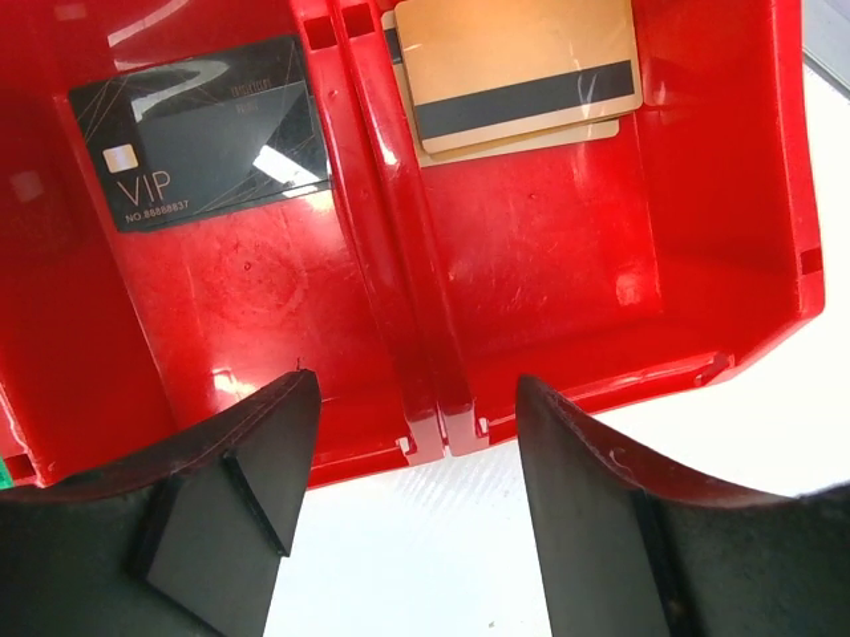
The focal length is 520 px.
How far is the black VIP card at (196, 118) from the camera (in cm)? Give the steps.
Real span ≈ 5.7 cm
Endpoints: (182, 61), (220, 214)
Span in pixels = sqrt((220 - 182)^2 + (214 - 61)^2) = 158 px
Distance from the camera = focal length * real span / span in pixels = 520 * 5.7 / 158 = 18.8 cm
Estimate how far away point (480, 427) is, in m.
0.179
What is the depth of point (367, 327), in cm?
22.1
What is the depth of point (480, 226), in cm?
21.7
